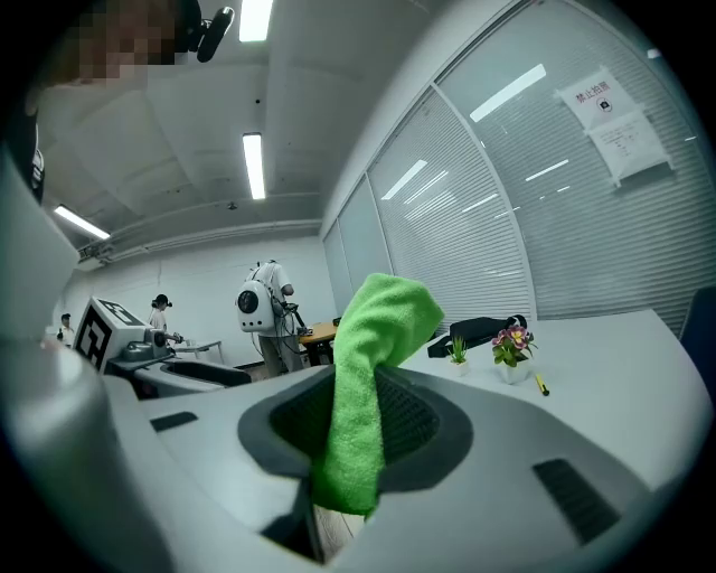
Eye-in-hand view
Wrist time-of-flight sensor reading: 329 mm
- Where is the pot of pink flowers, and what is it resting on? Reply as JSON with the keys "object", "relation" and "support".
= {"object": "pot of pink flowers", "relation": "on", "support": "white table"}
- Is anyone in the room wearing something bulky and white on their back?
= Yes, one person is.
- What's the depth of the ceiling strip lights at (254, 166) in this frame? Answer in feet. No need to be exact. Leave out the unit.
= 5
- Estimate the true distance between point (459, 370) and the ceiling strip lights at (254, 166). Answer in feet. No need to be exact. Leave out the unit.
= 9
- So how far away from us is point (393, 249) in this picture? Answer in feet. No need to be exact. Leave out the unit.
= 5
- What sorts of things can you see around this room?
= I can see a green cloth, gripper jaws, a white table with potted plants, a black-and-white marker, several people, glass panels with blinds, a paper notice and ceiling lights.
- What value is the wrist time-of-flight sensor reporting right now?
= 329 mm
